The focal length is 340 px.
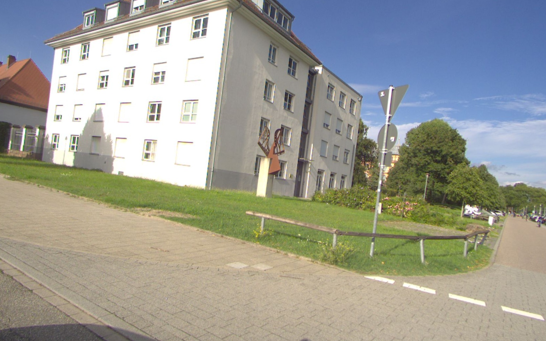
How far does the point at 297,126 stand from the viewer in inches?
1156

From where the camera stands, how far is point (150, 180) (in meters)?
23.0

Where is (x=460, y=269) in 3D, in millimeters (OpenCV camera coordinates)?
(4368, 2217, 7900)

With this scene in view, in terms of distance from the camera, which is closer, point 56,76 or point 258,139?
point 258,139

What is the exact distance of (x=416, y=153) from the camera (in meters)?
71.5

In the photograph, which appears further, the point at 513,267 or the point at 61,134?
the point at 61,134

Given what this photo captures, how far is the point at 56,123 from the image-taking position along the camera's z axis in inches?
1325

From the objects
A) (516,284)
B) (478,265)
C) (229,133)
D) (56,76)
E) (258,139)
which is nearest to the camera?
(516,284)

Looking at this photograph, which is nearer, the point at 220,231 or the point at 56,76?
the point at 220,231

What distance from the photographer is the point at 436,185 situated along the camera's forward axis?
67227 millimetres

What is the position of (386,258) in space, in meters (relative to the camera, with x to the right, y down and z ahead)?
(2.53, 1.88, 7.58)

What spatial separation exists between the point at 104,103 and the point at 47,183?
16.3 meters

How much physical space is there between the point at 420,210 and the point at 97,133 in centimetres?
2696

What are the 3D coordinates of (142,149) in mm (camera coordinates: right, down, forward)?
(-9616, -1492, 25365)

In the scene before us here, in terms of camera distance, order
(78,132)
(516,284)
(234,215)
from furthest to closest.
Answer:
(78,132) > (234,215) > (516,284)

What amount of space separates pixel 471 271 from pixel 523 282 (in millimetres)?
999

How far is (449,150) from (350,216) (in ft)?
182

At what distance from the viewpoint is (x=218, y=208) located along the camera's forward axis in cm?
1272

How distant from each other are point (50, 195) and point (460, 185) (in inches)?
1424

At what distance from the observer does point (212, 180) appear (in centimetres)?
2152

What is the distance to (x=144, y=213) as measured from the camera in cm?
983

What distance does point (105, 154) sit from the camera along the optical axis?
28.1 metres

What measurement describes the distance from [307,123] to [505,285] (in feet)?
87.0
